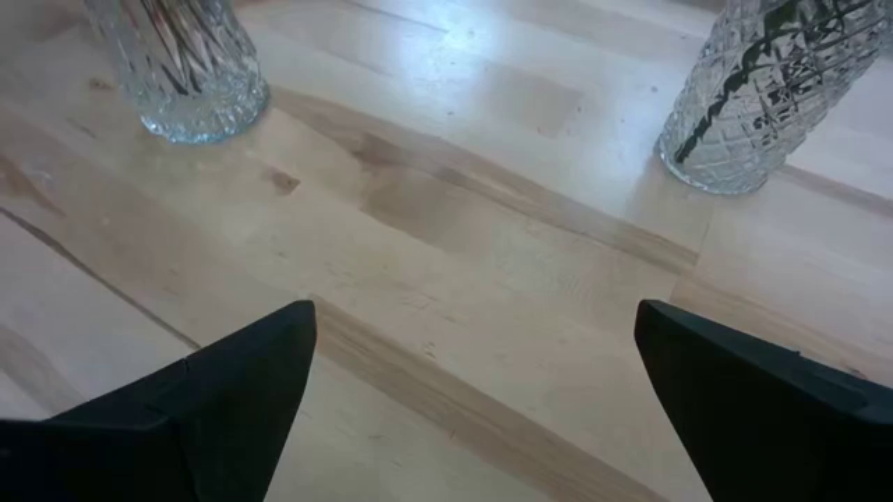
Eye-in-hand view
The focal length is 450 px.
- nearest fingertip candidate the orange vase at 182,70 vs the red-flower vase at 745,96: The red-flower vase
